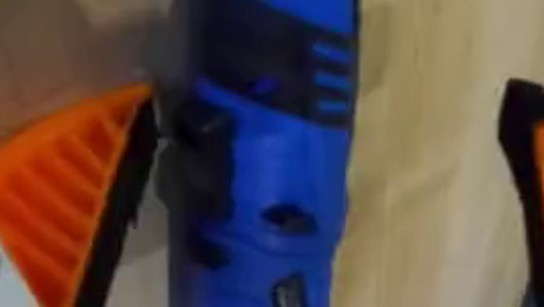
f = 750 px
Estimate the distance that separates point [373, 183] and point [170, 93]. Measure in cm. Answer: About 11.3 cm.
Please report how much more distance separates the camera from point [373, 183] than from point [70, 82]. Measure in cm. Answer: About 10.9 cm.
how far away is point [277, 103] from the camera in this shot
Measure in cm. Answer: About 17.7 cm.
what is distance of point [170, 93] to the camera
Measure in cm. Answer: About 20.4 cm.
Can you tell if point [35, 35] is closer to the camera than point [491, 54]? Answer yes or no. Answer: Yes.
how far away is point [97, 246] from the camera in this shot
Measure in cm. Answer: About 17.2 cm.
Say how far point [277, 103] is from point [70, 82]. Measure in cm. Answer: About 5.0 cm.
